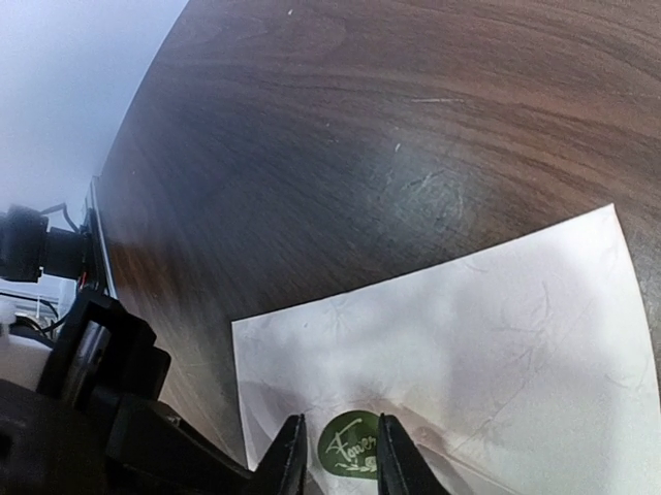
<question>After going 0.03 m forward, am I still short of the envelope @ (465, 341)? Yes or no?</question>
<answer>no</answer>
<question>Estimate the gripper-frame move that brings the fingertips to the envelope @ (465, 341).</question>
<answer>In the end effector's own frame, reaching the envelope @ (465, 341) takes a move of 3.6 cm right, 2.3 cm up and 1.4 cm forward.</answer>
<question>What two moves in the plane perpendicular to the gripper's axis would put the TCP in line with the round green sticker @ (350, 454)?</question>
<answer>In the gripper's own frame, pointing the fingers straight at the round green sticker @ (350, 454) calls for a shift of 0.4 cm right and 2.1 cm down.</answer>
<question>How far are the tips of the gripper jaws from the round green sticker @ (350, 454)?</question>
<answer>approx 2.2 cm</answer>
